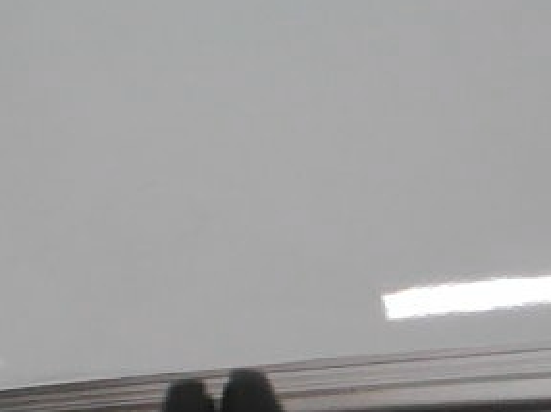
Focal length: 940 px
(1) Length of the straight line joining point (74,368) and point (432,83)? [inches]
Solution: 6.1 inches
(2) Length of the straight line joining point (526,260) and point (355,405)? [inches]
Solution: 2.8 inches
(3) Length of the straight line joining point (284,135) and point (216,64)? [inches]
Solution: 1.4 inches
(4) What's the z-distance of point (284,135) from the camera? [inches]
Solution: 12.6 inches
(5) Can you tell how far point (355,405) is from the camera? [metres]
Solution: 0.300 metres
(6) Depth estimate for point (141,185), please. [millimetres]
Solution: 330 millimetres
